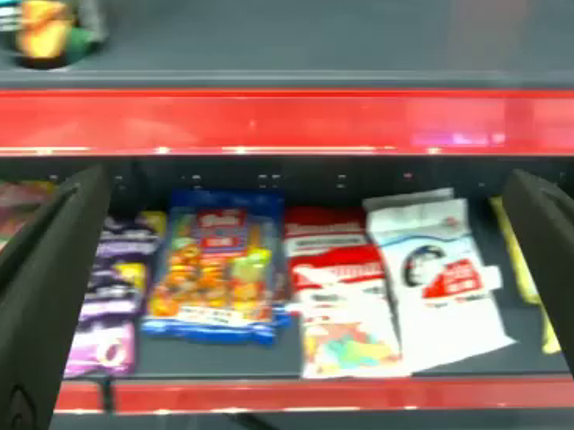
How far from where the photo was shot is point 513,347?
0.65 meters

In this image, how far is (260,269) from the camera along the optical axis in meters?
0.67

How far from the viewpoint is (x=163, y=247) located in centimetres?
69.0

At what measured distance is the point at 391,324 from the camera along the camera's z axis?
0.65m

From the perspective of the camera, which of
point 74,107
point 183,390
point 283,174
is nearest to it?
point 74,107

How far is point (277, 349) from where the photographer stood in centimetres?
62.6

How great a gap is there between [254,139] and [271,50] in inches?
2.50

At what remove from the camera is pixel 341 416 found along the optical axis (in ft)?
3.16

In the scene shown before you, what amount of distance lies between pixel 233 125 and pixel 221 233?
403mm

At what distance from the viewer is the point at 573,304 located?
10.4cm

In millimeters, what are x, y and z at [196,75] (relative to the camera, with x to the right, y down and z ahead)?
(-54, -83, 305)

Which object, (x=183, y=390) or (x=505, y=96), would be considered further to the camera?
(x=183, y=390)

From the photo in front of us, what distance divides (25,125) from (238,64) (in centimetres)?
13.3

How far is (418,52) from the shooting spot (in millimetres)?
334

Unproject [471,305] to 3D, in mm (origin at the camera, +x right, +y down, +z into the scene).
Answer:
(228, 113, 649)

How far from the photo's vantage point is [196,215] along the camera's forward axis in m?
0.72

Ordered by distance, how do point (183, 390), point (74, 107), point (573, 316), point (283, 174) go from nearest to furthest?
point (573, 316)
point (74, 107)
point (183, 390)
point (283, 174)

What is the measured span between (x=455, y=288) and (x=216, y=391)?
320 mm

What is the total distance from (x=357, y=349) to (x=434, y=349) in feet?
0.30

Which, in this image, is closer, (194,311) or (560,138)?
(560,138)

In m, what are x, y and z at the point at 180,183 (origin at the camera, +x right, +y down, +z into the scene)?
(-0.155, -0.045, 0.746)

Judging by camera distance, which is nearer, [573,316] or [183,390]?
[573,316]

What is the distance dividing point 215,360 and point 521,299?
408mm
